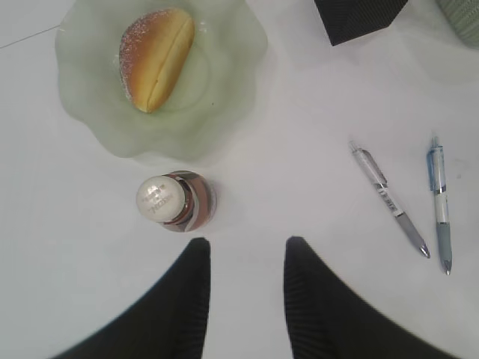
> Q: lateral offset of the bottle @ [177, 200] from the end effector's fingertips.
left 4.6 centimetres
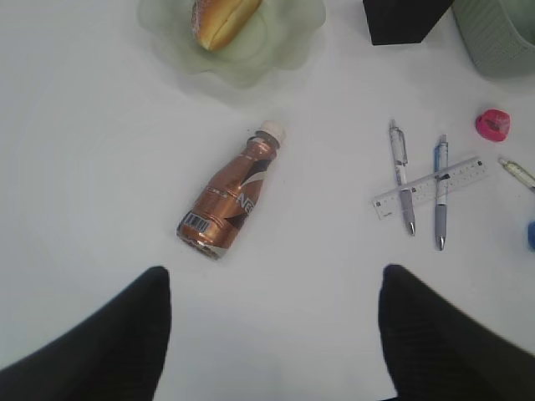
> Q: lateral offset of the bread from the end effector's fingertips.
left 6.2 centimetres
